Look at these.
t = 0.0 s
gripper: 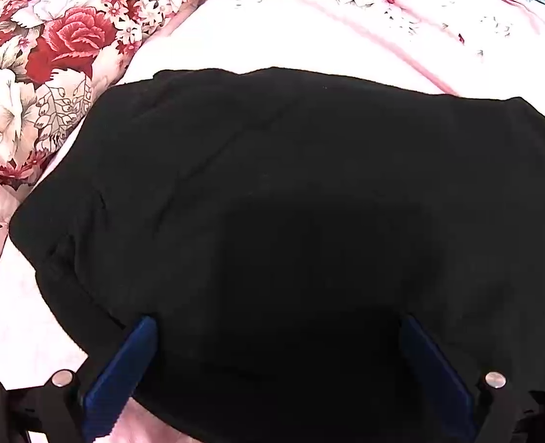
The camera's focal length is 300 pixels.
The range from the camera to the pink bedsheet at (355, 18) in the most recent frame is 22.9 cm.
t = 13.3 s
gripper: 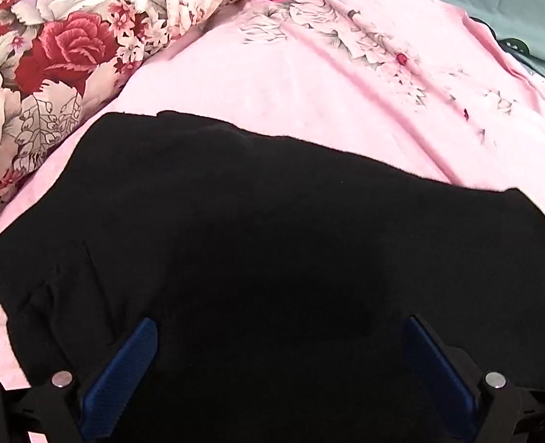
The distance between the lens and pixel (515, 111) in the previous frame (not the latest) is 14.9 cm.
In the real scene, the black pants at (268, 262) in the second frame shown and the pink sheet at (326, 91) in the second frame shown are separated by 16.6 cm, point to point.
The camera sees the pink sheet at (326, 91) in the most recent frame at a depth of 22.8 cm.
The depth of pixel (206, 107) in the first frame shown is 13.8 cm.
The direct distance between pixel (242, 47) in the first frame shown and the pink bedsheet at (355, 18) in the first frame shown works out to 11.3 cm.
